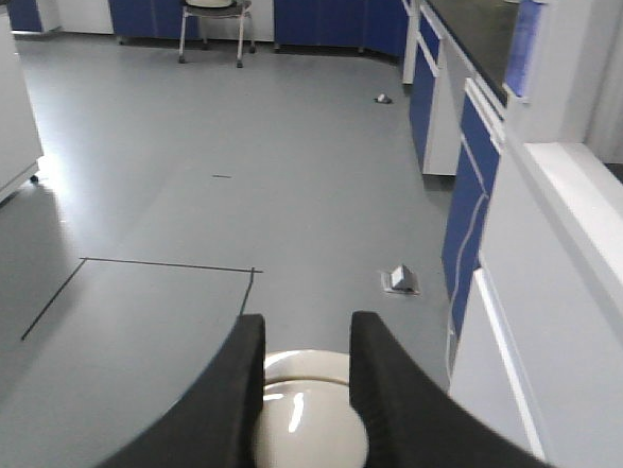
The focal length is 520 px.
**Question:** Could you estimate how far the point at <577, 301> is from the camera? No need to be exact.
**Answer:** Approx. 47 cm

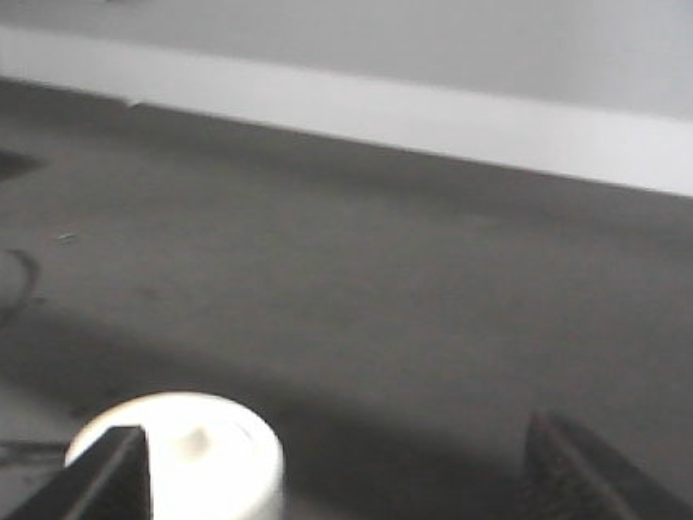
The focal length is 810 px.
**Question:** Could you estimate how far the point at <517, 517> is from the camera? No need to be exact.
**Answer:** Approx. 39 cm

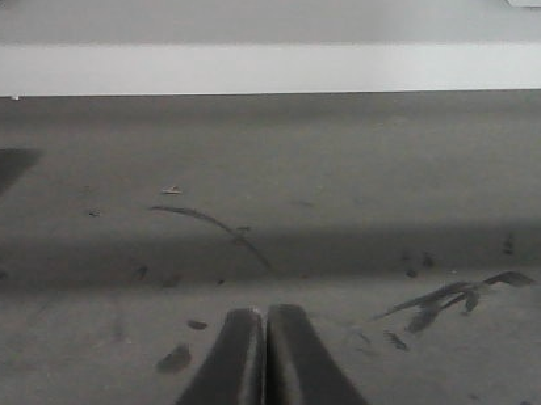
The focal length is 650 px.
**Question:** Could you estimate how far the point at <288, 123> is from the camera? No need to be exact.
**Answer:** Approx. 85 cm

